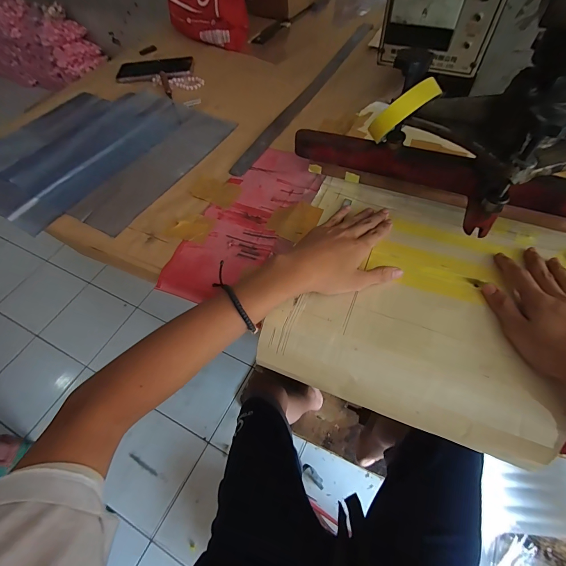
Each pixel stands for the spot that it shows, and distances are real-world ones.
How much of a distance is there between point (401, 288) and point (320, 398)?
0.830 metres

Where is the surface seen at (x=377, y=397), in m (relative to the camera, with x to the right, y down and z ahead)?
(0.101, 0.124, 0.346)

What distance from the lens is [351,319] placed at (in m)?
0.363

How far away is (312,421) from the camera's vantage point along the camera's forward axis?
111.4 cm

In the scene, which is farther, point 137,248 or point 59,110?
point 59,110

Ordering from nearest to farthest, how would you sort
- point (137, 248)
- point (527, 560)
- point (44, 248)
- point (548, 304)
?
point (548, 304) < point (137, 248) < point (527, 560) < point (44, 248)

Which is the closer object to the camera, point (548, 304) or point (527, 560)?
point (548, 304)

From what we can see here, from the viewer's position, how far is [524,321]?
0.324 m

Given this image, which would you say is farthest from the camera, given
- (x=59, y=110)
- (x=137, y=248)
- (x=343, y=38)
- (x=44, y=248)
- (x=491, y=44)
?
(x=44, y=248)

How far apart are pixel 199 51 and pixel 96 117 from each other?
1.100ft

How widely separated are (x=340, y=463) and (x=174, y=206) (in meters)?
0.967

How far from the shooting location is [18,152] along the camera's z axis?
56.6 centimetres

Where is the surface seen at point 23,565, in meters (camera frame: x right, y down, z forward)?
(-0.159, 0.173, 0.197)

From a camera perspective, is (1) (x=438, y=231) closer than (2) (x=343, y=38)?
Yes

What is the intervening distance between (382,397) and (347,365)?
50mm

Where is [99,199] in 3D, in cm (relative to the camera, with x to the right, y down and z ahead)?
(-27.7, -12.6, 48.6)

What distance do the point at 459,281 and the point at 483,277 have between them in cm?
2.7

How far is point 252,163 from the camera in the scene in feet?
1.728

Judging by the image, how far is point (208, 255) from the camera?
422 mm

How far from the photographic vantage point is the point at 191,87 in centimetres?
67.5

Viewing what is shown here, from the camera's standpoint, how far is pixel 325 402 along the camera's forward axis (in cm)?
114.1

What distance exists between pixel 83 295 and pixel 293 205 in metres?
1.390

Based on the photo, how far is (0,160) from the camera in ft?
1.825
